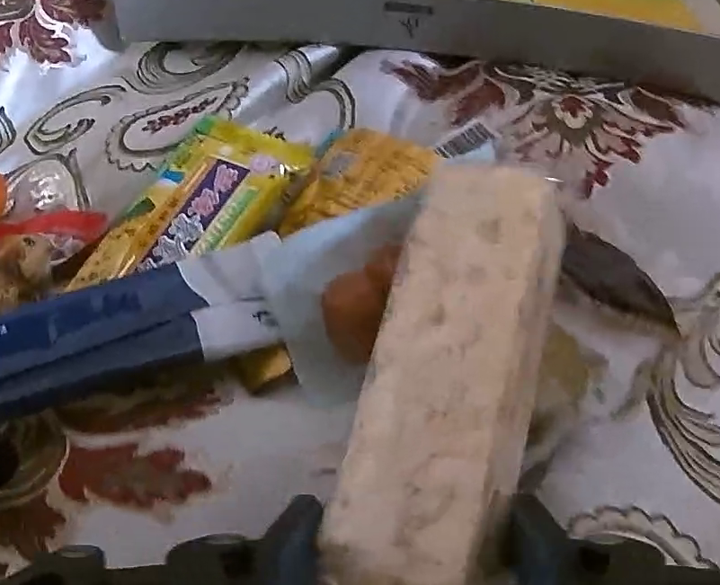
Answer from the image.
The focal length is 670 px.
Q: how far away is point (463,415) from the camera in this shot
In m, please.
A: 0.13 m
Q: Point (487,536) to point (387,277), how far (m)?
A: 0.10 m
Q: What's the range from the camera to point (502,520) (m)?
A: 0.13 m
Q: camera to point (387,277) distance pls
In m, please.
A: 0.21 m
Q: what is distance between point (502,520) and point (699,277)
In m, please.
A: 0.16 m
